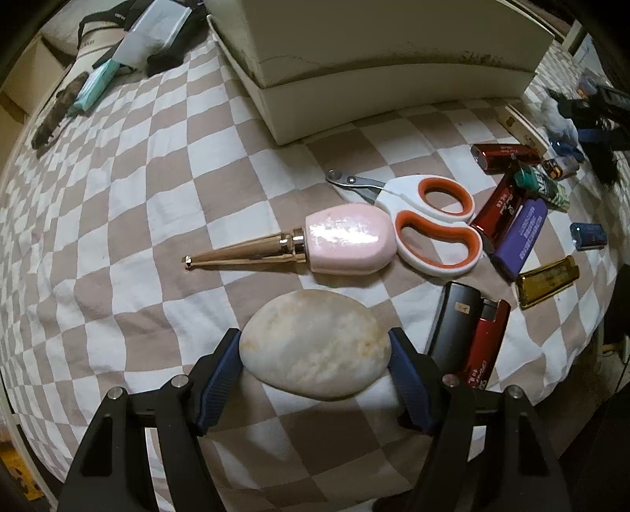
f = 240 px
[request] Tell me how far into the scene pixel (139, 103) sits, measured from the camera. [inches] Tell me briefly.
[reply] Roughly 6.8 inches.
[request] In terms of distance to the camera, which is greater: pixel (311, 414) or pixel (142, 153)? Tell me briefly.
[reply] Pixel (142, 153).
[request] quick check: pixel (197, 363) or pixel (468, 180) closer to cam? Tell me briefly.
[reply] Pixel (197, 363).
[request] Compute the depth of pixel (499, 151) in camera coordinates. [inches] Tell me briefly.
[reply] 4.9 inches.
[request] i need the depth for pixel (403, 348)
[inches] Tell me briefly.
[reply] Roughly 3.7 inches from the viewpoint.
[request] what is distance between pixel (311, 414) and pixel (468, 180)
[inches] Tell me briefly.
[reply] About 6.6 inches apart.
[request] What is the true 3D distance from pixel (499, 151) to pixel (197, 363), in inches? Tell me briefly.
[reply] Close to 9.0 inches.
